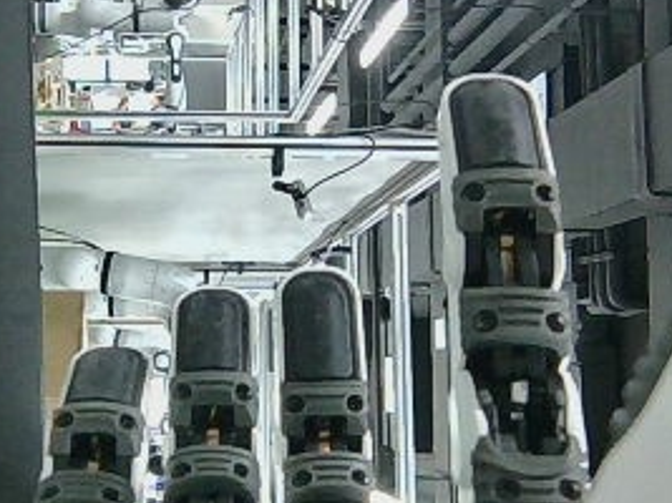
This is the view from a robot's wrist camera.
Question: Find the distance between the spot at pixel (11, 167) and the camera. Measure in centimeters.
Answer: The camera is 75.7 centimeters from the spot at pixel (11, 167).

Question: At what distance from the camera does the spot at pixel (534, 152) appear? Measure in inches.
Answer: It's 8.0 inches away.

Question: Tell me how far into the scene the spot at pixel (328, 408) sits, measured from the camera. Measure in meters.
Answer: Somewhere near 0.230 meters.

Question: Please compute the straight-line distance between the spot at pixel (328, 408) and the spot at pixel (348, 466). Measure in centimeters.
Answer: Roughly 1.3 centimeters in a straight line.

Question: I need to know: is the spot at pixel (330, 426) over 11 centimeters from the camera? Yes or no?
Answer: Yes

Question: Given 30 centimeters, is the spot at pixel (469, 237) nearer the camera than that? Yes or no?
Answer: Yes

